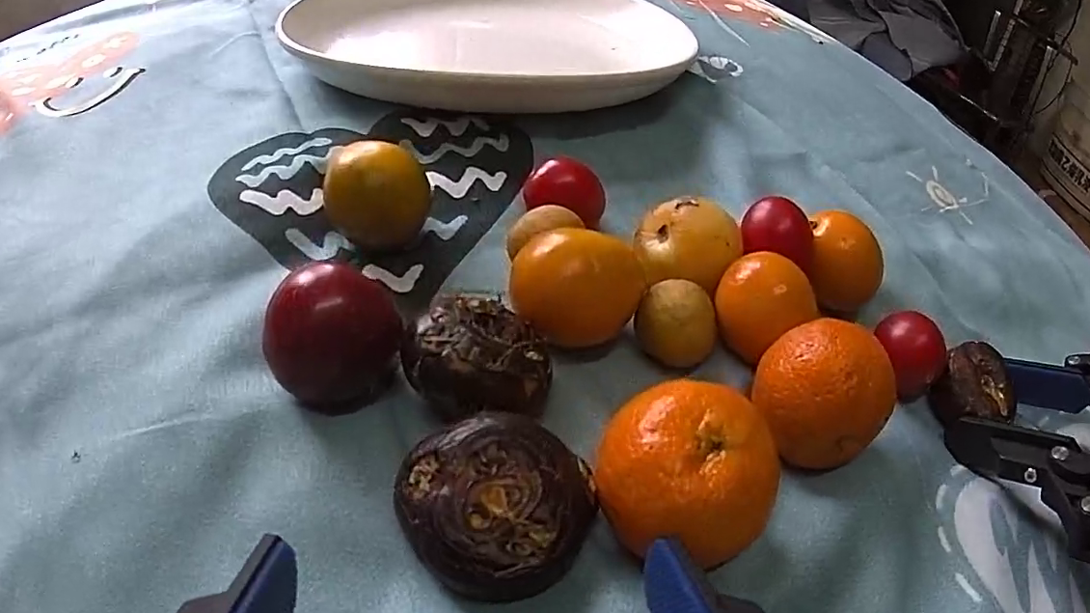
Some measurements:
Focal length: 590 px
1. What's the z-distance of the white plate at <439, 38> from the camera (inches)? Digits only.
13.2
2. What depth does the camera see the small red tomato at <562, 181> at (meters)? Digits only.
0.206
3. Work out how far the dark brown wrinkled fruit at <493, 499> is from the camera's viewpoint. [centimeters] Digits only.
12.8
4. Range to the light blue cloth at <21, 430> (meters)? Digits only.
0.151
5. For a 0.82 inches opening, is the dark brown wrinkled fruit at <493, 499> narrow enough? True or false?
False.
